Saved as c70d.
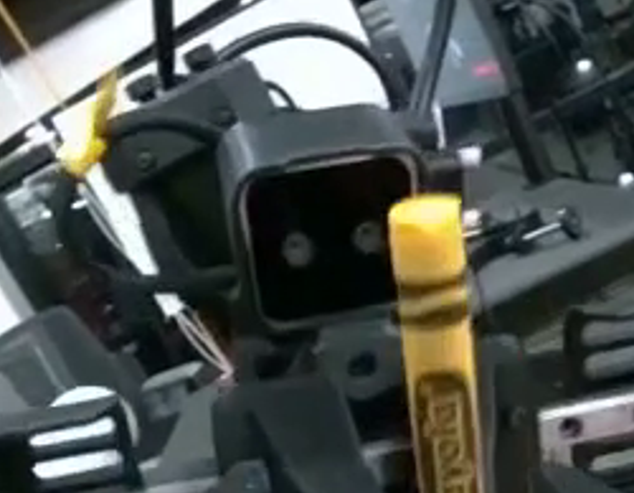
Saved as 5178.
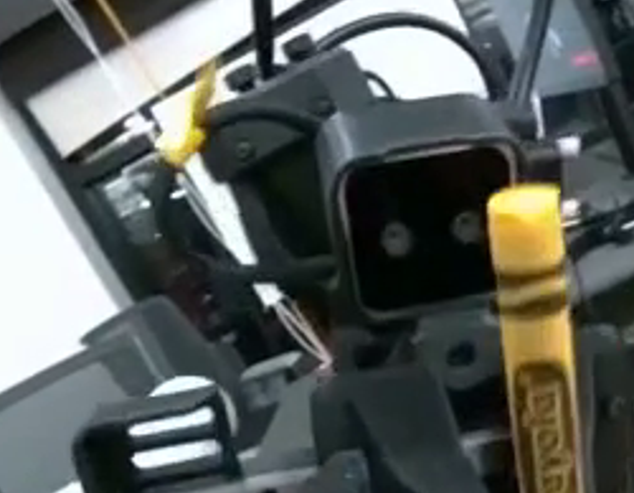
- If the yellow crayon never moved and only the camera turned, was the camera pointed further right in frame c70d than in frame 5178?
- Yes.
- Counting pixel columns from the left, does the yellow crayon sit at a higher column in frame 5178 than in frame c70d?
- Yes.
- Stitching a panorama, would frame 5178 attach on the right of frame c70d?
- No.
